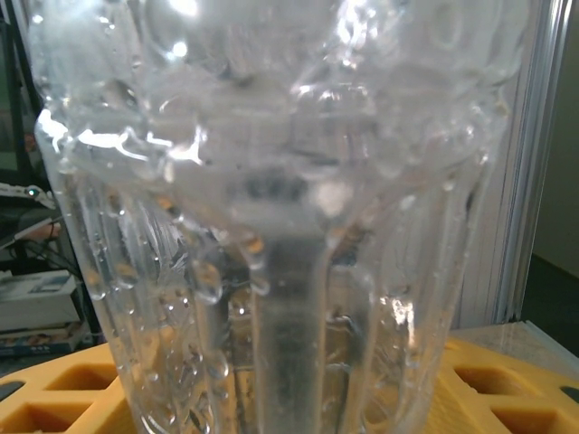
Operator: Is it more than 140 cm from the camera to point (502, 283)? Yes or no?
Robot: No.
Operator: Where along the depth axis is point (53, 378), counting from the camera? (Unit: cm)
Robot: 7
Operator: Say how far point (53, 378) is from point (21, 258). (Unit: cm)
Robot: 83
Operator: Tell which is farther away: point (124, 416) or point (43, 353).
Robot: point (43, 353)
Operator: For this image, determine the depth of point (549, 322). (Unit: cm)
Robot: 204
Operator: Depth of point (21, 258) from the viewer? (Unit: cm)
Robot: 72
Operator: What's the distance to point (545, 353) from the camera position? (Unit: cm)
Robot: 78
